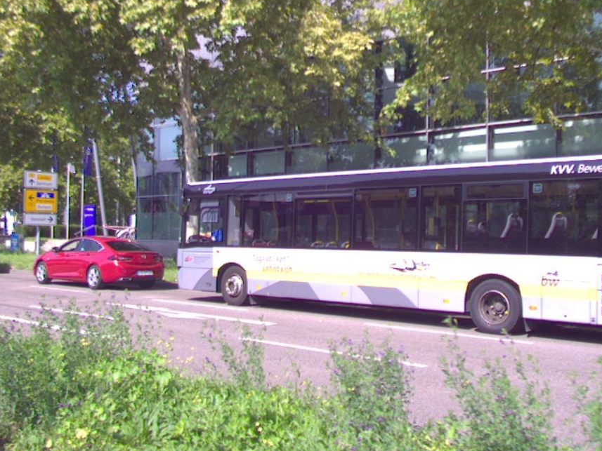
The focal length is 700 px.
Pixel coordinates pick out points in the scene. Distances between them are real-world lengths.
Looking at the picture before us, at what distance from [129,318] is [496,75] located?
10996mm

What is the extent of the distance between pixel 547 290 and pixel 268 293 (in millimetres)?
5733

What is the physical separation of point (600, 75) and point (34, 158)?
2843 cm

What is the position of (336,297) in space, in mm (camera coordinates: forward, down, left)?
(12915, 1276, -667)

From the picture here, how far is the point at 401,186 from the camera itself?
11995 millimetres

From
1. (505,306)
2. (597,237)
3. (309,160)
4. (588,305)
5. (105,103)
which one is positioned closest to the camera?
(588,305)

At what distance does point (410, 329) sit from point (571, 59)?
1076cm

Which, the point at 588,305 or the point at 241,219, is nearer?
the point at 588,305

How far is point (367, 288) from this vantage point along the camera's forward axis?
12.5m

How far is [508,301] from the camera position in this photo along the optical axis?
10.9 m

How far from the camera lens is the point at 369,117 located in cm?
2474

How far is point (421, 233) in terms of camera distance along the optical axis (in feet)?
38.7

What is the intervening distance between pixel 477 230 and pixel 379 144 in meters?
12.1

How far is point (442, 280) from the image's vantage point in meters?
11.5

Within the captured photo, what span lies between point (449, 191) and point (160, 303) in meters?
6.79

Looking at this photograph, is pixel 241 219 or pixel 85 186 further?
pixel 85 186

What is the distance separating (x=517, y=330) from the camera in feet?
35.2

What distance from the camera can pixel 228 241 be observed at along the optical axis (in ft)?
49.2

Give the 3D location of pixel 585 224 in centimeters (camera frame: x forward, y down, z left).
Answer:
(1111, -1, -455)

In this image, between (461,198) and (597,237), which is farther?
(461,198)

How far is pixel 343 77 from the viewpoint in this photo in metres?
22.5

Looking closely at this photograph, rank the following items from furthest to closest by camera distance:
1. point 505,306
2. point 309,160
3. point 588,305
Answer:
point 309,160 > point 505,306 > point 588,305

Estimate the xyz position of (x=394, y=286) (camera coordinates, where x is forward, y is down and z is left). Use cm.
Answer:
(1210, 102, -161)
